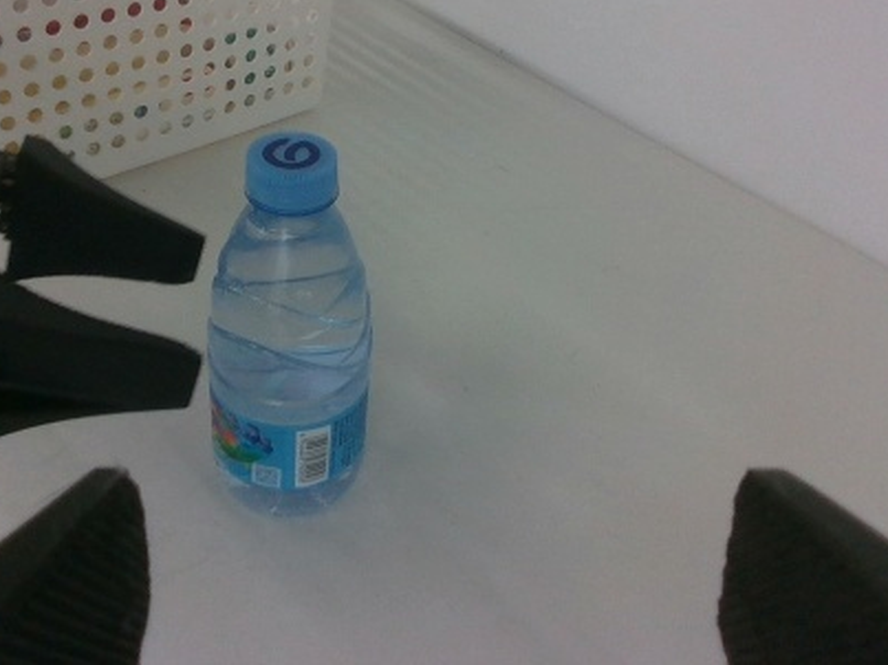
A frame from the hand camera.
Question: I'm curious how wide the bottle is. (Unit: centimetres) Just the number.
Answer: 6.0

Question: Quick one: depth of the dustbin? (Unit: centimetres) Just the number.
Answer: 52.3

Question: What's the camera's distance to the bottle? (Unit: centimetres) Just the number.
Answer: 35.1

